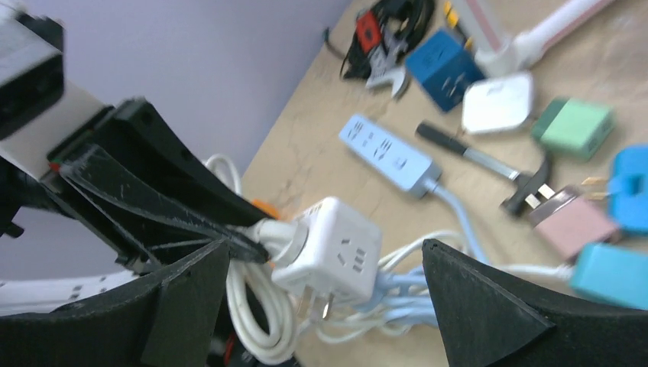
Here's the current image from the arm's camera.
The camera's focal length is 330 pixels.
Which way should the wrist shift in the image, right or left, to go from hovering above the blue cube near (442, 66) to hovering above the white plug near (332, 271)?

left

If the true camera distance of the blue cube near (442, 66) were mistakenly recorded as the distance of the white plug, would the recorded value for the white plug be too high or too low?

too high

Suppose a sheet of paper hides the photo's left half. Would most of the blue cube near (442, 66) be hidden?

no

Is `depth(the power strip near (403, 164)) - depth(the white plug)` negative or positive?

positive

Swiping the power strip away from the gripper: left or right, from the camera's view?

right

